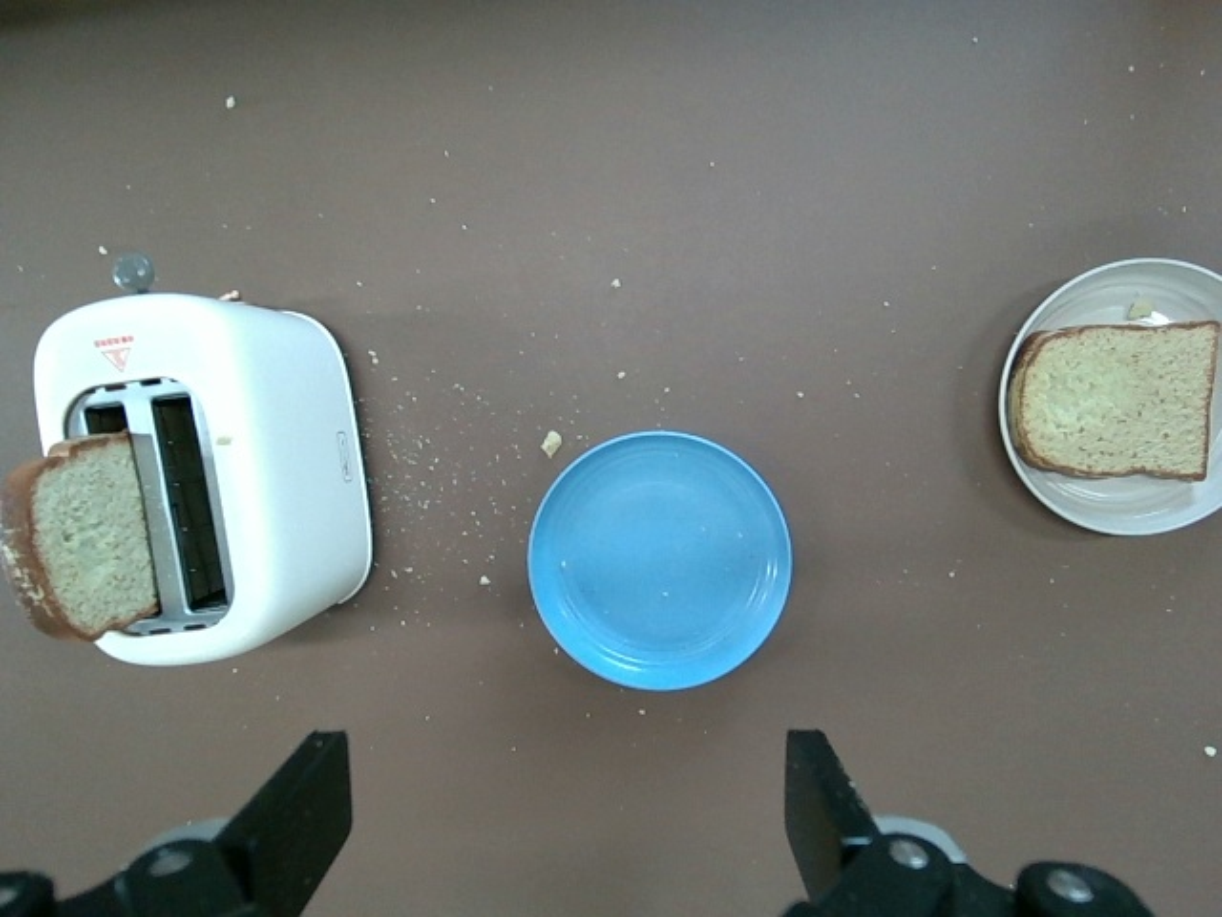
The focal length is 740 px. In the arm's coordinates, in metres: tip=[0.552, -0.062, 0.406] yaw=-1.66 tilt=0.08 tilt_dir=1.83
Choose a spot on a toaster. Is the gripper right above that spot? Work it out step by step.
Toaster: pixel (231, 392)
Going straight down, the gripper lands at: (643, 486)
Offset right in the image: about -0.230 m
Offset up in the image: about 0.080 m
Image right, in the arm's axes = (cos(yaw), sin(yaw)) = (cos(-1.66), sin(-1.66)) = (-0.089, -0.996)
Image up, in the arm's axes = (-sin(yaw), cos(yaw)) = (0.996, -0.089)
Move = offset right * image right + offset up * image up = -0.230 * (-0.089, -0.996) + 0.080 * (0.996, -0.089) = (0.100, 0.222) m
Goal = tip + move = (0.552, -0.062) + (0.100, 0.222) = (0.652, 0.160) m
Length of the move = sqrt(0.100^2 + 0.222^2) = 0.243 m
Lined up (within 0.02 m)? 0.243 >= 0.02, so no
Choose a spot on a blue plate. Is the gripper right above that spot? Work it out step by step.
Blue plate: pixel (659, 562)
Going straight down, the gripper lands at: (643, 486)
Offset right in the image: about 0.011 m
Offset up in the image: about -0.059 m
Image right, in the arm's axes = (cos(yaw), sin(yaw)) = (cos(-1.66), sin(-1.66)) = (-0.089, -0.996)
Image up, in the arm's axes = (-sin(yaw), cos(yaw)) = (0.996, -0.089)
Move = offset right * image right + offset up * image up = 0.011 * (-0.089, -0.996) + (-0.059) * (0.996, -0.089) = (-0.060, -0.006) m
Goal = tip + move = (0.552, -0.062) + (-0.060, -0.006) = (0.492, -0.068) m
Length of the move = sqrt((-0.060)^2 + (-0.006)^2) = 0.060 m
Lined up (within 0.02 m)? 0.060 >= 0.02, so no
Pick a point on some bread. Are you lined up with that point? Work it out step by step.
Bread: pixel (73, 533)
Going straight down, the gripper lands at: (643, 486)
Offset right in the image: about -0.290 m
Offset up in the image: about 0.008 m (as if seen from straight overhead; perspective puts the point's pixel below the landing spot)
Image right, in the arm's axes = (cos(yaw), sin(yaw)) = (cos(-1.66), sin(-1.66)) = (-0.089, -0.996)
Image up, in the arm's axes = (-sin(yaw), cos(yaw)) = (0.996, -0.089)
Move = offset right * image right + offset up * image up = -0.290 * (-0.089, -0.996) + 0.008 * (0.996, -0.089) = (0.034, 0.288) m
Goal = tip + move = (0.552, -0.062) + (0.034, 0.288) = (0.586, 0.226) m
Length of the move = sqrt(0.034^2 + 0.288^2) = 0.290 m
Lined up (within 0.02 m)? 0.290 >= 0.02, so no
